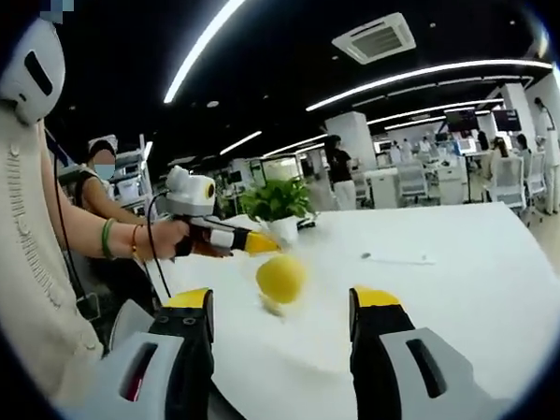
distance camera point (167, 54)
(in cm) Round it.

approx. 151 cm

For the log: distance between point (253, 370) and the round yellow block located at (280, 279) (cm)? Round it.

approx. 22 cm

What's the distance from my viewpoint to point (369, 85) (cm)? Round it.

approx. 322 cm

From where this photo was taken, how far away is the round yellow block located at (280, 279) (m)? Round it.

approx. 0.28 m

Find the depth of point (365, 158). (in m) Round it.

approx. 4.79 m

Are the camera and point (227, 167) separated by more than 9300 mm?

nope

